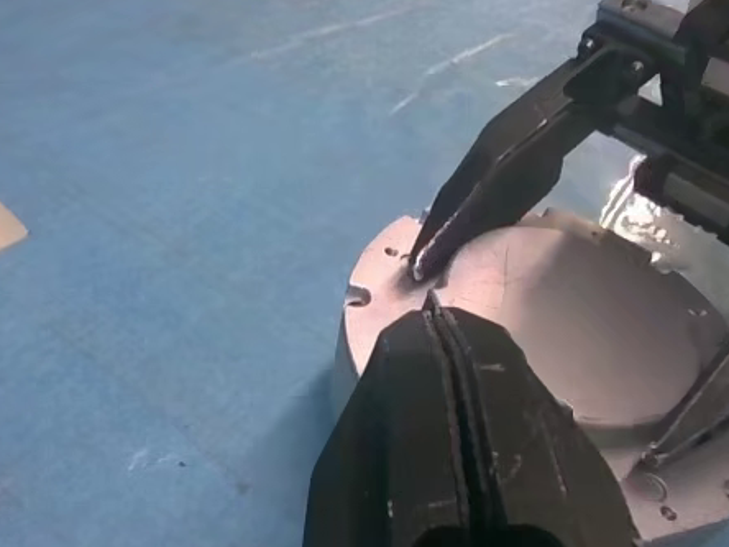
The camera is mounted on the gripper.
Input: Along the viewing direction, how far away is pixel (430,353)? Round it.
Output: about 0.08 m
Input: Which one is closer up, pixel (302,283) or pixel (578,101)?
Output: pixel (578,101)
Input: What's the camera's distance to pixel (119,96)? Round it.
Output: about 0.26 m
